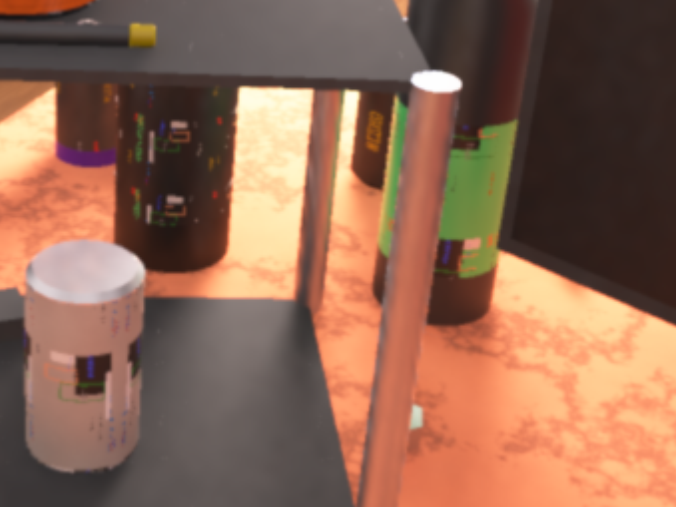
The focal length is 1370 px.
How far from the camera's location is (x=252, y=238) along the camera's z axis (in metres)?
1.063

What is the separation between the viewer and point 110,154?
114.3 centimetres

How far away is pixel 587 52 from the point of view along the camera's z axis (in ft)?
2.529

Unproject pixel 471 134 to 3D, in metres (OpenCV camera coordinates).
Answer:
(0.087, -0.078, 0.907)

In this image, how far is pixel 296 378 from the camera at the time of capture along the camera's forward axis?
89.6cm

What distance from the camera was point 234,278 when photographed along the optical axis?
3.310 feet

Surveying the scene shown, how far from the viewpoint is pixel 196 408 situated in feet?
2.811

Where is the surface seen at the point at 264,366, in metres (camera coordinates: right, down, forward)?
(-0.049, 0.074, 0.904)

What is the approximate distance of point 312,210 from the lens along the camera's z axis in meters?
0.937

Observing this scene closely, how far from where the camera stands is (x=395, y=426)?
0.691 meters

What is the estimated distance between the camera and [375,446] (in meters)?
0.699
